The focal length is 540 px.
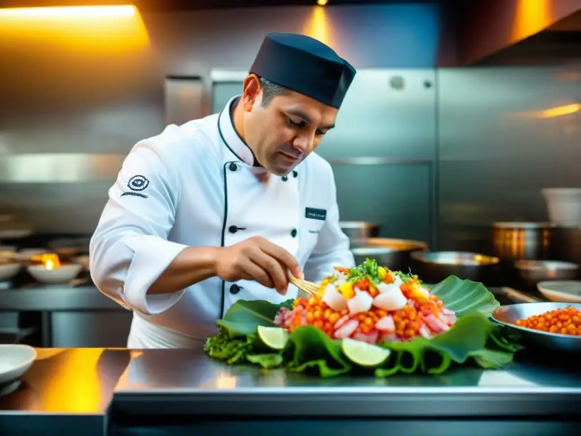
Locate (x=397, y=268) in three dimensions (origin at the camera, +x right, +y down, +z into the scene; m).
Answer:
(0.63, 0.30, 3.18)

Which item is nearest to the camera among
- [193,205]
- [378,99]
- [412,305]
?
[412,305]

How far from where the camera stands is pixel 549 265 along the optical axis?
10.3 ft

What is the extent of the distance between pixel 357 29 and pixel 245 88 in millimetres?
2723

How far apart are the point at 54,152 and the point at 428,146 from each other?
2881 millimetres

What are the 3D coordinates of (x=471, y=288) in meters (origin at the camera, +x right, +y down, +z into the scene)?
(0.57, 0.22, 1.68)

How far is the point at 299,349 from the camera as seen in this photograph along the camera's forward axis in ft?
3.88

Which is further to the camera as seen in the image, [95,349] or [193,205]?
[193,205]

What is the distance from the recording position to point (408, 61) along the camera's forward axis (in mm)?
4184

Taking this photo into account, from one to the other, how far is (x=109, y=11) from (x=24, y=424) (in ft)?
12.7

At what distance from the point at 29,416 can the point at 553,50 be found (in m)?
3.73

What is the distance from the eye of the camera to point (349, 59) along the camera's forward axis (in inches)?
166

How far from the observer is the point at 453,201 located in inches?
154

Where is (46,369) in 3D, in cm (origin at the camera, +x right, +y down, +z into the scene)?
(-58, 36, 128)

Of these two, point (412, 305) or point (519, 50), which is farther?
point (519, 50)

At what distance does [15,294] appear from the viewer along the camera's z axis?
137 inches

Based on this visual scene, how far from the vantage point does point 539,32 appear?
2.77m

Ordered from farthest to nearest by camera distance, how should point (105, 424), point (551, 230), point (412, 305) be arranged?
point (551, 230)
point (412, 305)
point (105, 424)

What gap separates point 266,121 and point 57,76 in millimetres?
3201

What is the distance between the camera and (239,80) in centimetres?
376

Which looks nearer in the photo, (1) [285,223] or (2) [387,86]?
(1) [285,223]

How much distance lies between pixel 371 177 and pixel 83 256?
2.25 m

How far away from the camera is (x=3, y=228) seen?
4.22 metres
